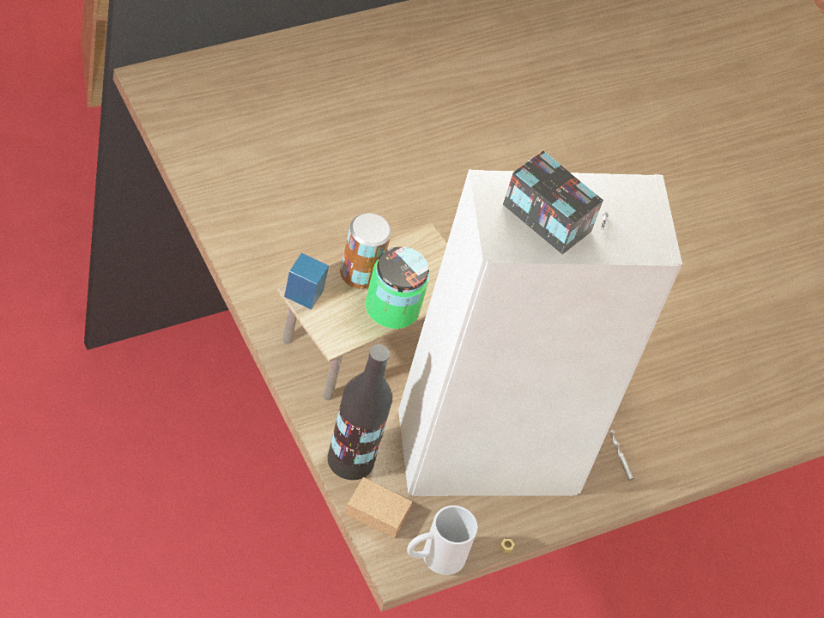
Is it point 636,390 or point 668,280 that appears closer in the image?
point 668,280

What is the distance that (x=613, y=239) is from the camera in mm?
2920

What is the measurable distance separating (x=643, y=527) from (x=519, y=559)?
1.153 metres

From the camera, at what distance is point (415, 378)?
3.308 metres

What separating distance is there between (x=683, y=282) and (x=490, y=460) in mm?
613

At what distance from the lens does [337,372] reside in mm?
3369

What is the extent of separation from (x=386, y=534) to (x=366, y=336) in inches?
12.27

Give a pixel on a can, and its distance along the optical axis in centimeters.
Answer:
(364,249), 330.1 centimeters

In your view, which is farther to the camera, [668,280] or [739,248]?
[739,248]

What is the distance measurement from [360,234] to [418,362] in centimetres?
22.0

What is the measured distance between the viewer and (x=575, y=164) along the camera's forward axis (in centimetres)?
382.0

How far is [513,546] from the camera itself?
3313 mm

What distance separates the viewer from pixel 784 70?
4050 millimetres

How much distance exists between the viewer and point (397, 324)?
3339 millimetres

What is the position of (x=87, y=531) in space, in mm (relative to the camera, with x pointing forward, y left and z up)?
(4211, 648, -444)

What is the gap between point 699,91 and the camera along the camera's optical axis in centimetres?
398.0

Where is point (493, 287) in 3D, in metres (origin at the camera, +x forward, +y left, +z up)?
(2.907, -0.112, 0.030)
